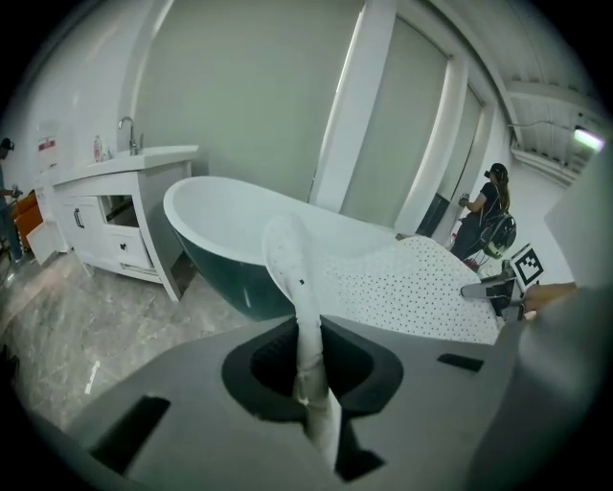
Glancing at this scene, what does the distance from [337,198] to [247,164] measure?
69.8 cm

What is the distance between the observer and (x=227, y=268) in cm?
32.0

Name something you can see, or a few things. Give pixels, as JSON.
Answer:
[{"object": "person", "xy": [490, 205]}]

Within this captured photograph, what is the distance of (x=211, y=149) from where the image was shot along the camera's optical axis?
0.80m

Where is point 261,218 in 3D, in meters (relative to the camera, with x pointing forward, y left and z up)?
(0.856, 0.277, 0.165)

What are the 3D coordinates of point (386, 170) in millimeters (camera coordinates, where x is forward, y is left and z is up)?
(1114, -708, 669)

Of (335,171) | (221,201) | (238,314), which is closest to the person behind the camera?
(221,201)

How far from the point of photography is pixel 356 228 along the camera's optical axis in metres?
1.03

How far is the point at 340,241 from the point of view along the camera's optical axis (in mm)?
1029

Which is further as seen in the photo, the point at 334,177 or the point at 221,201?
the point at 334,177

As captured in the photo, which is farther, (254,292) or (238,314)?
(238,314)

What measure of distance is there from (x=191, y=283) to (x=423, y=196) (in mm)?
2093

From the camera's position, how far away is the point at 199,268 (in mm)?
368

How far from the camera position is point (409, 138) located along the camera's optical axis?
0.96 metres

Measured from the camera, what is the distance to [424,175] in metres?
1.10

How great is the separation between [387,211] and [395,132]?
2.449 ft

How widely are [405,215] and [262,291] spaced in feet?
5.14

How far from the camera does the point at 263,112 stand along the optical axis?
741mm
